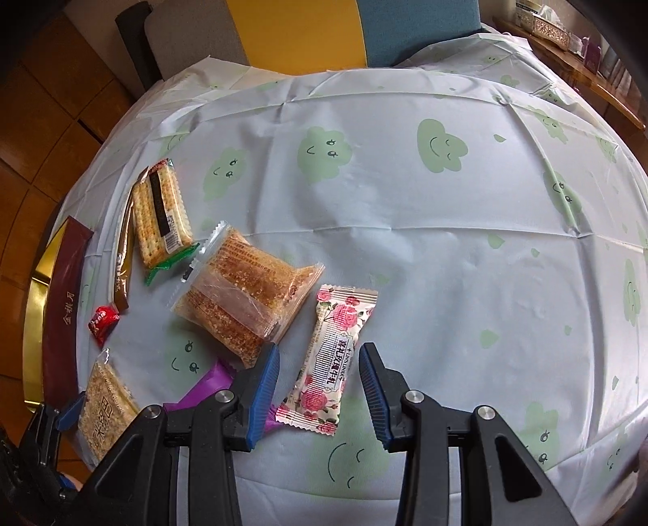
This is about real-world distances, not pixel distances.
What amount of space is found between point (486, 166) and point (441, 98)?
0.340 ft

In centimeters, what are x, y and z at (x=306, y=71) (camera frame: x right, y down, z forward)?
(-3.5, -64.6, 55.8)

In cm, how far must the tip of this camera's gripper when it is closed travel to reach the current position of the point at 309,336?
1.3

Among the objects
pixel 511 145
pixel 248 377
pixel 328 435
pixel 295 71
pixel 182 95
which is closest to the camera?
pixel 248 377

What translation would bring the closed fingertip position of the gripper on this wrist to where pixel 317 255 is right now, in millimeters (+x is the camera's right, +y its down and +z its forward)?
(-1, -54, 25)

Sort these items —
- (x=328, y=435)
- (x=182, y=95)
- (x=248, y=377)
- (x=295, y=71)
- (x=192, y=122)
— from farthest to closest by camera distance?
(x=295, y=71) → (x=182, y=95) → (x=192, y=122) → (x=328, y=435) → (x=248, y=377)

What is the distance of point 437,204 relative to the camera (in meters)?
0.148

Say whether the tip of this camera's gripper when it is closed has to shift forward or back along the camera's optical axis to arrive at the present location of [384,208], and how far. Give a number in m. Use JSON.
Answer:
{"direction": "forward", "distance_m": 0.026}

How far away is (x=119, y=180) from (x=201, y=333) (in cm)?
27.5

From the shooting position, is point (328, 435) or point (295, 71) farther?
point (295, 71)

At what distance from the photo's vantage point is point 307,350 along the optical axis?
0.136 m

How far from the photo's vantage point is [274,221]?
0.169 m

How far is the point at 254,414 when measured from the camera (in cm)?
7.2

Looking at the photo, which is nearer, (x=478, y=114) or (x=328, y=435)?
(x=328, y=435)

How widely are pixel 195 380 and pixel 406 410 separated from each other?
135 millimetres

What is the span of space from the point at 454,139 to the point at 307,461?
25.7 cm

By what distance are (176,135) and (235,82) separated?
0.419 metres

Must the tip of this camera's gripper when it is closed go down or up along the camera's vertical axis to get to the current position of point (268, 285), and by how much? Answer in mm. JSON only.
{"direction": "up", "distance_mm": 35}

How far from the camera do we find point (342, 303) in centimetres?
13.6

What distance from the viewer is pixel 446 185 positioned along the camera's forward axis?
151mm

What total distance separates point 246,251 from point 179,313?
0.064 metres

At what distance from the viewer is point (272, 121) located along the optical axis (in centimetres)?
21.0

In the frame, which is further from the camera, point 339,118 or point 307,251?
point 339,118

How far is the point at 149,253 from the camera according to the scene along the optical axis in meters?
0.167

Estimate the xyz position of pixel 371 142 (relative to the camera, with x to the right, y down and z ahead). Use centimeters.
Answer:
(4.3, -11.4, 17.6)

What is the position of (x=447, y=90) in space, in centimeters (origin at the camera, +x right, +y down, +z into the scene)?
(14.1, -21.1, 18.2)

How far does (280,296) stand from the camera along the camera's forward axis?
0.129m
